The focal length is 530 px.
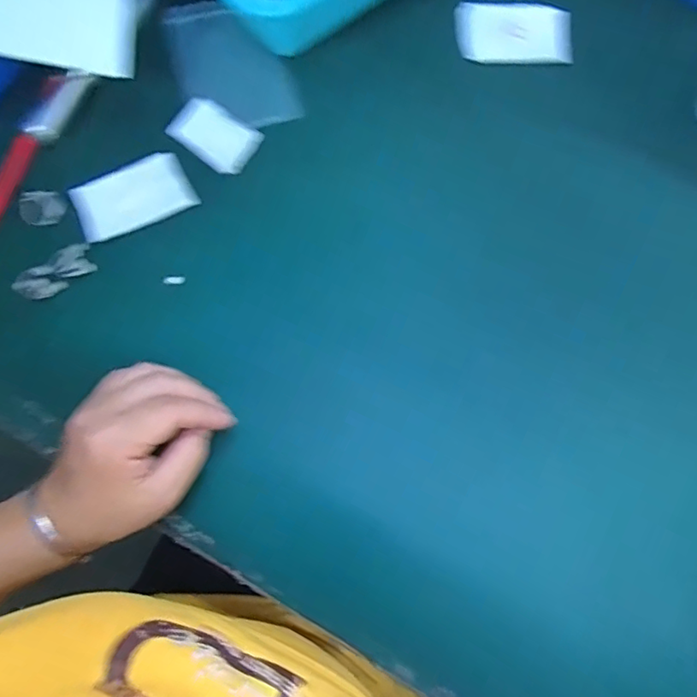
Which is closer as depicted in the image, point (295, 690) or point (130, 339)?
point (295, 690)

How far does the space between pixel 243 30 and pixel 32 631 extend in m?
0.410

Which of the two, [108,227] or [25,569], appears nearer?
[25,569]

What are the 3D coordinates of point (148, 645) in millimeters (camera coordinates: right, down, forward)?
(-83, 125, 228)

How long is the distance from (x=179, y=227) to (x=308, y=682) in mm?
313

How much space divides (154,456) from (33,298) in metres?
0.169

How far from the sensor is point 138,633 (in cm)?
23.1

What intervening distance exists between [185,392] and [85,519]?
0.090 meters

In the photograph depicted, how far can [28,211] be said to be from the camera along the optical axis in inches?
15.82

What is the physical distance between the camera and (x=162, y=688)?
215mm

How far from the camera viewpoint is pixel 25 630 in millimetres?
220

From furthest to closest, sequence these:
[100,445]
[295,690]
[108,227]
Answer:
[108,227] > [100,445] > [295,690]

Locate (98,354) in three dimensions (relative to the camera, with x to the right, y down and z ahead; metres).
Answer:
(-0.197, 0.005, 0.437)

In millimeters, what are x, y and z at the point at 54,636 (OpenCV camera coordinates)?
(-116, 115, 218)

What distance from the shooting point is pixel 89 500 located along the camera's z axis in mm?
309

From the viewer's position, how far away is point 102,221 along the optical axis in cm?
39.9

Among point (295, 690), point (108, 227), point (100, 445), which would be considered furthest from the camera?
point (108, 227)

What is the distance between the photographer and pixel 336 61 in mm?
422

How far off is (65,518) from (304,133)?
1.040 ft

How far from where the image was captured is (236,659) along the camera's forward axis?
0.245 meters

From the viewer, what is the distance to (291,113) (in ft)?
1.360

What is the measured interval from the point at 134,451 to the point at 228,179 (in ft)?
0.720

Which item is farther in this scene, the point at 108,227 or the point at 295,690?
the point at 108,227
